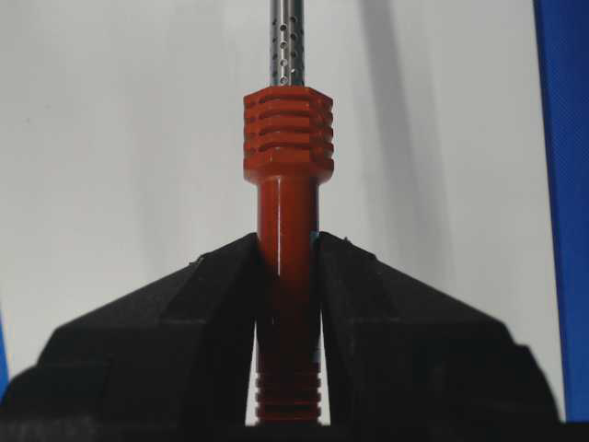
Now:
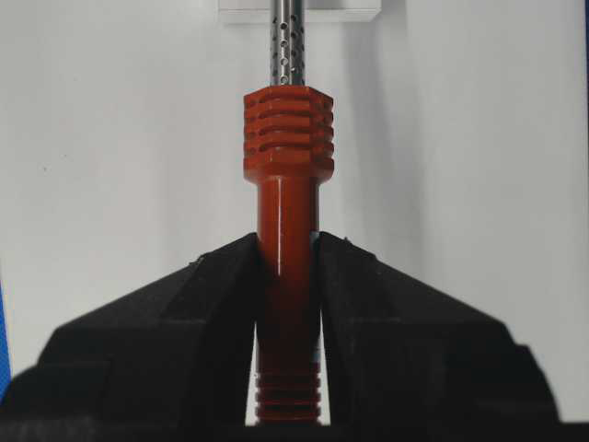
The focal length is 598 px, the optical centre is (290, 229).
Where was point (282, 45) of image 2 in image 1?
moved
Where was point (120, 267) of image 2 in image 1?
[103, 213]
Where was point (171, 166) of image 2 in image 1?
[149, 116]
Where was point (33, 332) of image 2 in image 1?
[23, 278]
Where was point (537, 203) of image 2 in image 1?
[497, 143]
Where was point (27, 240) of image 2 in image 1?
[15, 191]
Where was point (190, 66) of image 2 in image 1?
[163, 23]
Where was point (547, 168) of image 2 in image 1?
[504, 109]
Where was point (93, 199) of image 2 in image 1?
[76, 150]
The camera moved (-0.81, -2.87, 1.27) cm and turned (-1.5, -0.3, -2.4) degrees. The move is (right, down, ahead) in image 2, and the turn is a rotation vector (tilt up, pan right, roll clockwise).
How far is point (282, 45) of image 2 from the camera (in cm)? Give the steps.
Match in image 1: it moved, so can't triangulate
Depth ~ 15.7 cm
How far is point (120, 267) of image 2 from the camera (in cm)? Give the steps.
Match in image 1: (103, 213)
Lens distortion: small
Corrected for the turn = (103, 213) rotated by (1.5, 0.3, 2.4) degrees = (107, 190)
Disparity in y = 190 - 267 = -77 px
Pixels from centre = 190 - 229 = -39 px
Depth = (focal length * move down - pixels from centre * move ahead) / disparity = (598 * (-2.87) - (-39) * 1.27) / (-77) = (-1716.26 - (-49.53)) / (-77) = -1666.73 / (-77) = 21.6 cm
